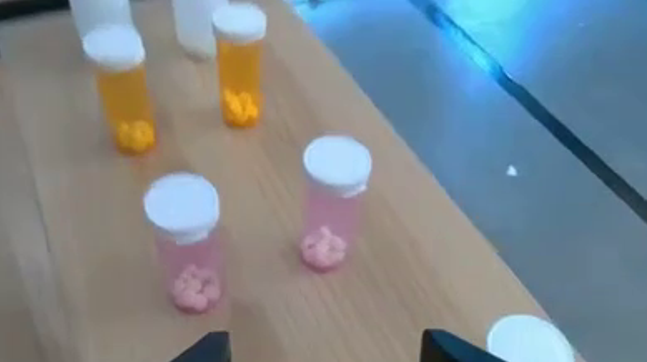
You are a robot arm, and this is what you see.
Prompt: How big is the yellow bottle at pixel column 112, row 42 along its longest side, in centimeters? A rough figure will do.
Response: About 6 centimetres.

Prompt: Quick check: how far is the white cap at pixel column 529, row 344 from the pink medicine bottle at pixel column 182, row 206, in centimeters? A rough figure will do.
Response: About 12 centimetres.

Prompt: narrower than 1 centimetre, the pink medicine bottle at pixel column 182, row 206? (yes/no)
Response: No.

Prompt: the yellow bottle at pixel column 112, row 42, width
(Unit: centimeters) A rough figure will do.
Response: About 2 centimetres.

